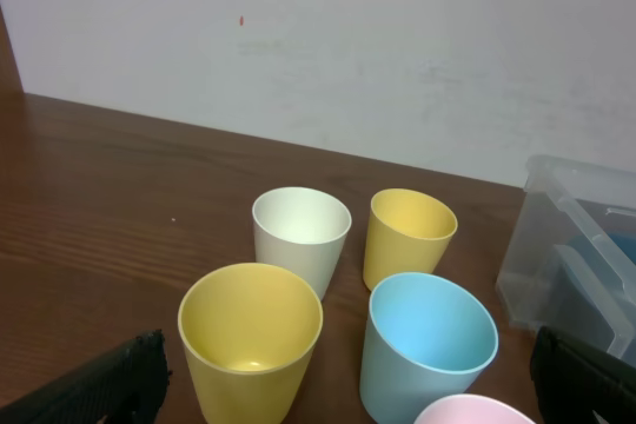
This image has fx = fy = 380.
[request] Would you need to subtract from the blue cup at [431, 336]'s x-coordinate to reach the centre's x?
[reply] yes
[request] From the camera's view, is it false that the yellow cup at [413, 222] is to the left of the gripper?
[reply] yes
